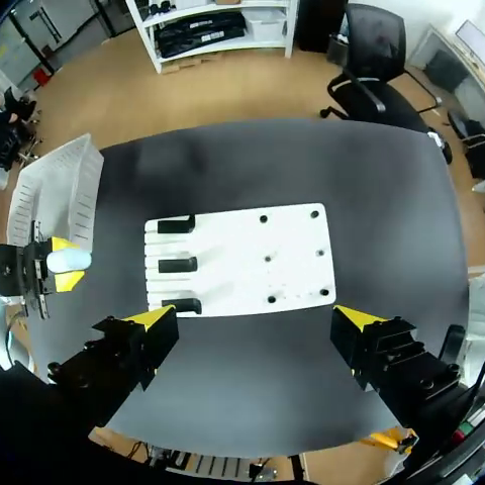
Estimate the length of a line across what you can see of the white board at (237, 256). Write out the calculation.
Physical size: about 15.7 cm
Edges: (234, 211), (243, 314)
Size in pixels = sqrt((243 - 234)^2 + (314 - 211)^2) = 103 px
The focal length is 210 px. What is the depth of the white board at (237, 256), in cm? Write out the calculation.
Distance from the camera = focal length * physical size / size in pixels = 210 * 15.7 / 103 = 32.0 cm
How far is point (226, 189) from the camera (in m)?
0.34
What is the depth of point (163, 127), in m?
1.21
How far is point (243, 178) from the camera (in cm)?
34.6
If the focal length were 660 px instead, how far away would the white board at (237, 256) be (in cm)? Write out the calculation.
Distance from the camera = focal length * physical size / size in pixels = 660 * 15.7 / 103 = 100.6 cm
